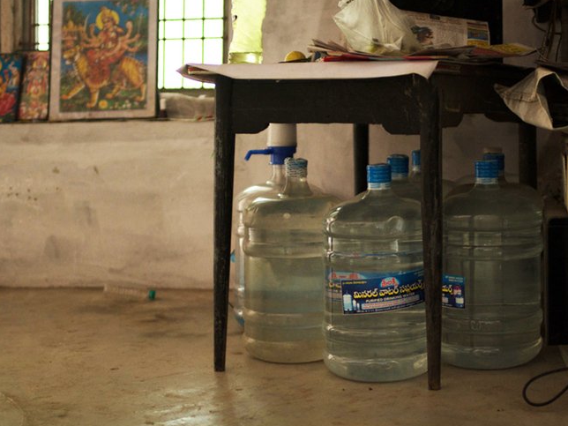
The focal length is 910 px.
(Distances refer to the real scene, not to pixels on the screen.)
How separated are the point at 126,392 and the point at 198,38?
1.95m

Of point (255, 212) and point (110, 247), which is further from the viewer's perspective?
point (110, 247)

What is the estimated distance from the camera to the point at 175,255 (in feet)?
11.5

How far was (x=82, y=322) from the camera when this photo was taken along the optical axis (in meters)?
2.95

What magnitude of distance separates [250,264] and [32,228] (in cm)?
142

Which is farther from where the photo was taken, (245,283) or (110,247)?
(110,247)

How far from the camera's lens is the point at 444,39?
2.58 meters

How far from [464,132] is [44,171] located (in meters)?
1.64

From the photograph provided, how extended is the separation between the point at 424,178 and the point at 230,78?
519 millimetres

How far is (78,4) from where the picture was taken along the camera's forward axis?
3.63m

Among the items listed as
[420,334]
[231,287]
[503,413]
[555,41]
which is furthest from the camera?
[231,287]

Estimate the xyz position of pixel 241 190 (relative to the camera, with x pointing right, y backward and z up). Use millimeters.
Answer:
(-161, -3438, 83)

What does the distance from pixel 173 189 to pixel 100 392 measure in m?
1.47

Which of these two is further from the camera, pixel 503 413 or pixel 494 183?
pixel 494 183

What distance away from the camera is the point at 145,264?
3.54 m

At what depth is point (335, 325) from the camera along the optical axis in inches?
90.4

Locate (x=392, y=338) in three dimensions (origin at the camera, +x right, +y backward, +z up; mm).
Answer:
(274, -2289, -315)

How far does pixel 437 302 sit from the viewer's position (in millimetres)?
2118

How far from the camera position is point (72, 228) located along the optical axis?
360cm

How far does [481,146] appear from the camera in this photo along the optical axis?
3.10 metres

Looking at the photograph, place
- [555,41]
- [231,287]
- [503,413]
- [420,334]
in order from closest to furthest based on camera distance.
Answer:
[503,413] → [420,334] → [555,41] → [231,287]

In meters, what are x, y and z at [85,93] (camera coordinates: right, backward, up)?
(-0.79, -3.61, 0.47)

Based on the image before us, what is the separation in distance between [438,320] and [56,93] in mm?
2099
